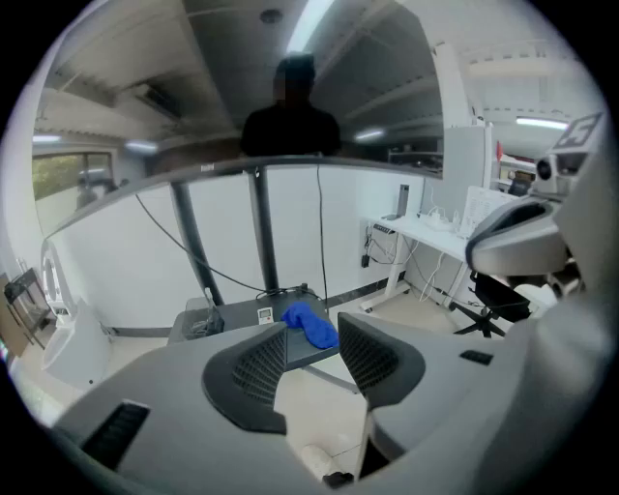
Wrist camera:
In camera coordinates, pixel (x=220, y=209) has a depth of 0.660 m.
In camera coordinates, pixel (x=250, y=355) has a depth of 0.064 m.
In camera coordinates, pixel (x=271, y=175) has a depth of 0.696 m.
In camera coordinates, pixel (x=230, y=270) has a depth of 0.803 m.
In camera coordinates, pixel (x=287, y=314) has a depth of 0.372 m.
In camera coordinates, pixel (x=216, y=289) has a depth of 0.423 m.
